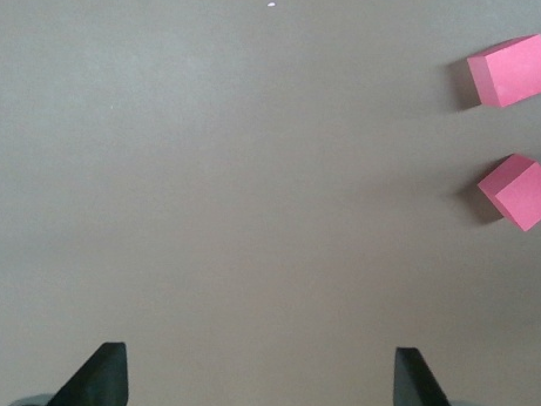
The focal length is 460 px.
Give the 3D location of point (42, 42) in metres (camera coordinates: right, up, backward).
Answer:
(-0.277, 0.196, -0.561)

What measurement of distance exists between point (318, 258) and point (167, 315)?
0.23 metres

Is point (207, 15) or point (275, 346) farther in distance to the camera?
point (275, 346)

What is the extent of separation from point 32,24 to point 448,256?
59.8 cm

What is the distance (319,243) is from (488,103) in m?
0.27

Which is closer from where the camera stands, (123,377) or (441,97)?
(123,377)

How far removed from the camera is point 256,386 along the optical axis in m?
0.66

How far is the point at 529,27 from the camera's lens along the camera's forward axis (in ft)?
1.68

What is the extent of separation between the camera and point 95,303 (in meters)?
0.65

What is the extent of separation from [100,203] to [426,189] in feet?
1.40

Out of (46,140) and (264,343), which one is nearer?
(46,140)

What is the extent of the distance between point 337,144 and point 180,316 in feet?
1.05

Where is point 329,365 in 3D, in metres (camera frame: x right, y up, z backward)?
(0.084, -0.231, -0.645)

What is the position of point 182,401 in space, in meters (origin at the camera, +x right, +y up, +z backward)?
(-0.130, -0.294, -0.679)

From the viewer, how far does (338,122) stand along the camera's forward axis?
0.56 meters

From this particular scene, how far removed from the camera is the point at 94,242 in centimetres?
62.4

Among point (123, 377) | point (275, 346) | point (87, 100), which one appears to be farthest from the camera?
point (275, 346)

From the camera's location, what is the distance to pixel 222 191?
0.59 metres

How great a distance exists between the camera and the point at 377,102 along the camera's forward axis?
0.55m

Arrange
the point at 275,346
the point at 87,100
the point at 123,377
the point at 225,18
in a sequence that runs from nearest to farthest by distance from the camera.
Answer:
the point at 123,377
the point at 225,18
the point at 87,100
the point at 275,346

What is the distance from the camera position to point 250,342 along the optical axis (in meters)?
0.65

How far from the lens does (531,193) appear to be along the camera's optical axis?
0.50m

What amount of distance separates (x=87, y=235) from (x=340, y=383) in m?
0.41
